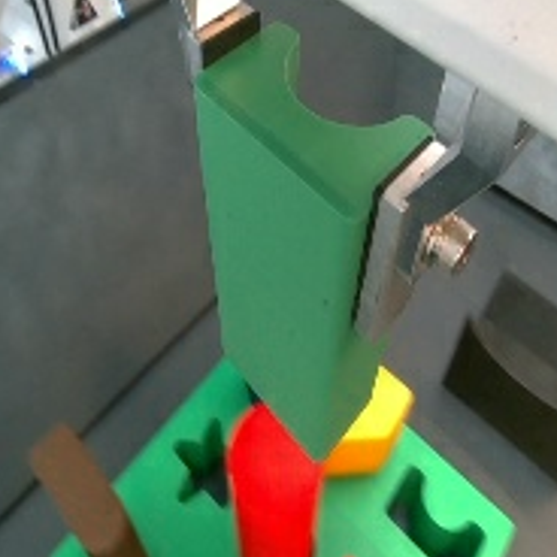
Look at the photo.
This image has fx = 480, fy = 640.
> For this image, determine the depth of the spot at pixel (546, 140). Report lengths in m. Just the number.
0.556
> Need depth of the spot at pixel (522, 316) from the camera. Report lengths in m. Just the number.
0.460
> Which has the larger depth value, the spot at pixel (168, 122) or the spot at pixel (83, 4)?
spot at pixel (83, 4)
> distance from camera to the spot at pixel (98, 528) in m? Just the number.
0.222
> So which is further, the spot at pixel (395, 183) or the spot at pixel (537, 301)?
spot at pixel (537, 301)
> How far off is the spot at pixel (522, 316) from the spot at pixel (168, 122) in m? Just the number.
0.370
